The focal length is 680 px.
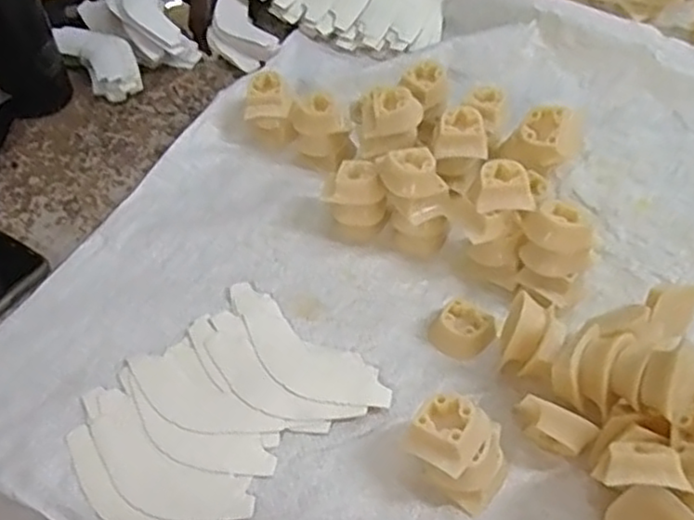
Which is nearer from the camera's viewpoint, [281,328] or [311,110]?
[281,328]

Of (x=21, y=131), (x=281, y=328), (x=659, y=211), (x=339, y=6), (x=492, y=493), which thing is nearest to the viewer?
(x=492, y=493)

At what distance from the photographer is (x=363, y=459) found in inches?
16.29

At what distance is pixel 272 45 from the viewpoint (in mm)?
677

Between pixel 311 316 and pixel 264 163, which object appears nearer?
pixel 311 316

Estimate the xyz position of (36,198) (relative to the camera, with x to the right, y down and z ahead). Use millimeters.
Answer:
(-265, -52, 563)

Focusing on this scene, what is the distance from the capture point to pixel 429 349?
0.468 m

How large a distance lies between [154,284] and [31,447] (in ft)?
0.483

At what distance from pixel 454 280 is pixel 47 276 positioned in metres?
0.305

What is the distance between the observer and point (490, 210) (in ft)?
1.579

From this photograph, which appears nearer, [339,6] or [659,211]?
[659,211]

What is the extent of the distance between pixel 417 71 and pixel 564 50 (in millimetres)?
150

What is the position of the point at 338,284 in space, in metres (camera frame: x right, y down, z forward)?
(-0.008, 0.019, 0.502)

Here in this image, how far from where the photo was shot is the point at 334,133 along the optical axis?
1.865ft

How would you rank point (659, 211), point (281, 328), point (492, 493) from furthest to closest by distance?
point (659, 211)
point (281, 328)
point (492, 493)

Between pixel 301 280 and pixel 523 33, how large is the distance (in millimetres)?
330

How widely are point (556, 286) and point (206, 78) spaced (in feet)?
1.282

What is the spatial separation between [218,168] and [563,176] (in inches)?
11.11

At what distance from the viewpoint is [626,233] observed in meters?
0.536

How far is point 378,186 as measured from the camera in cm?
51.7

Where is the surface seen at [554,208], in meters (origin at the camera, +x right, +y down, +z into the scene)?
(0.136, -0.033, 0.479)

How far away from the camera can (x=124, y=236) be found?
0.531 meters

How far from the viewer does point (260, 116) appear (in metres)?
0.590
